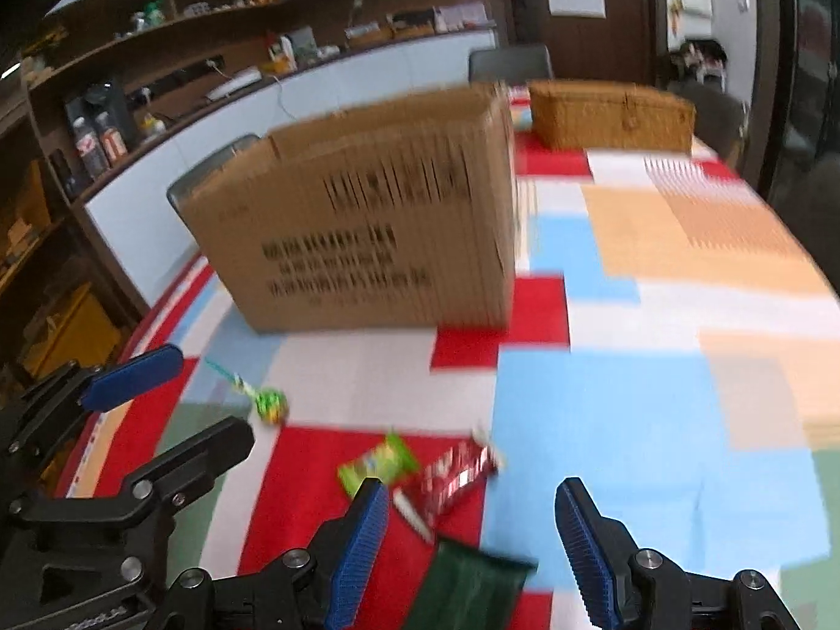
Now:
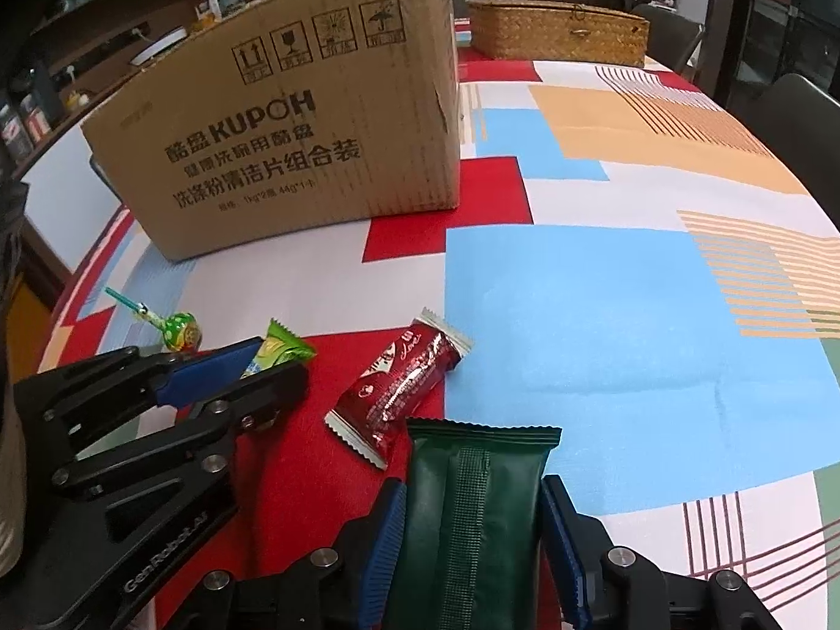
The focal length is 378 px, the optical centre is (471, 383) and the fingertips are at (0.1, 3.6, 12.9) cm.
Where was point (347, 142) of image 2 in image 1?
[421, 272]
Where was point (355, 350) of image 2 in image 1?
[420, 448]
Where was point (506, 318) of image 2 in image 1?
[537, 437]
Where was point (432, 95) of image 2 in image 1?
[491, 244]
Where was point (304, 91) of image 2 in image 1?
[386, 226]
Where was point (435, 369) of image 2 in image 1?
[480, 477]
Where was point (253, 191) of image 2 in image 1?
[338, 295]
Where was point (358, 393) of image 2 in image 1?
[421, 486]
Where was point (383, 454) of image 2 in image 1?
[432, 535]
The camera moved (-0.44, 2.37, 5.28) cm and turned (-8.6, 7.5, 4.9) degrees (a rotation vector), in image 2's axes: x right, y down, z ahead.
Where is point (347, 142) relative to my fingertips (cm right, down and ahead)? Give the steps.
Match in image 1: (421, 272)
Lens distortion: too large to triangulate
Estimated depth ≈ 15.5 cm
Right of the camera ≈ -6.3 cm
Down from the camera ≈ -12.2 cm
From the fingertips = (right, down, depth) - fingertips = (-6.3, -12.2, 15.5) - (0.1, 3.6, 12.9) = (-6.4, -15.8, 2.6) cm
Between the fingers? no
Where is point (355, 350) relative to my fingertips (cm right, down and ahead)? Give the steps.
Match in image 1: (420, 448)
Lens distortion: small
With the camera's turn undone = (420, 448) rotated by (8.6, -7.5, -4.9) degrees = (373, 398)
Shift in y = 398 - 350 = 48 px
Pixels from centre = 398 - 383 = 15 px
Depth = (focal length × move down - pixels from centre × move ahead) / shift = (378 × 2.37 - 15 × 5.28) / 48 = (895.86 - 79.2) / 48 = 816.66 / 48 = 17.0 cm
Right of the camera ≈ -5.4 cm
Down from the camera ≈ -1.5 cm
From the fingertips = (right, down, depth) - fingertips = (-5.4, -1.5, 17.0) - (0.1, 3.6, 12.9) = (-5.5, -5.1, 4.1) cm
Between the fingers? no
